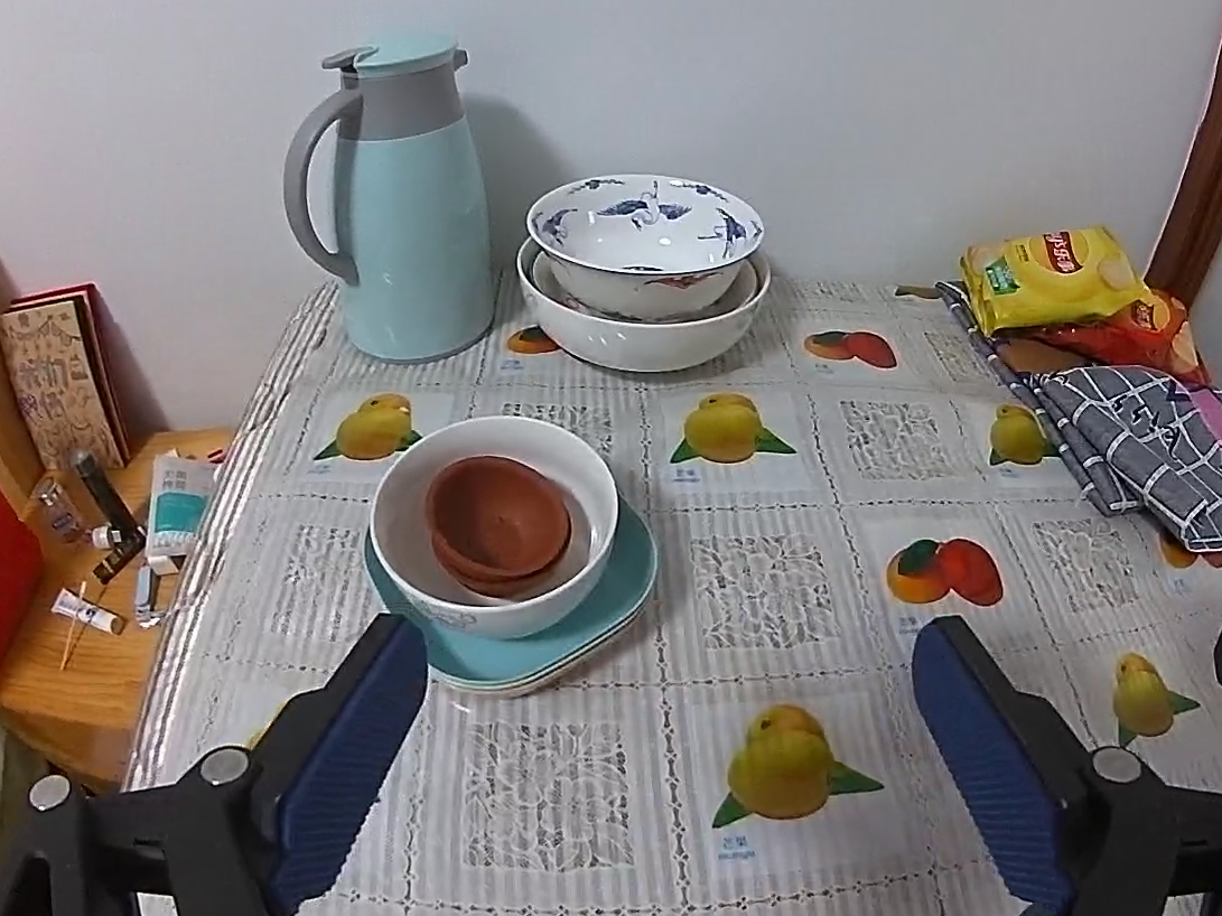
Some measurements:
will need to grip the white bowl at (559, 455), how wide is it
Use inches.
I'd say 4.8in.

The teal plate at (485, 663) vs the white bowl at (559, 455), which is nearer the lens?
The teal plate is closer to the camera.

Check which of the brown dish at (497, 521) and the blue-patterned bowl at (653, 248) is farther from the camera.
The blue-patterned bowl sits farther back.

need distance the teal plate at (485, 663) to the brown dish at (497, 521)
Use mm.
About 74mm.

